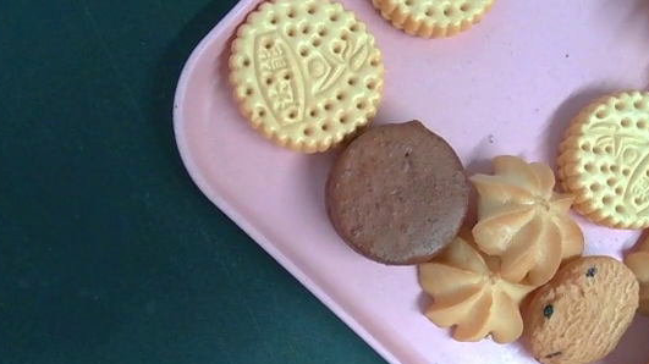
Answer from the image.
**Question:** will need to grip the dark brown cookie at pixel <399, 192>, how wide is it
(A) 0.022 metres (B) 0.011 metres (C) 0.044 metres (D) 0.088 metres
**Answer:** (C) 0.044 metres

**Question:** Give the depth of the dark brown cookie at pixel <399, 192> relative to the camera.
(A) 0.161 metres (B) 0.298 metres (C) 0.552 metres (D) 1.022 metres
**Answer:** (A) 0.161 metres

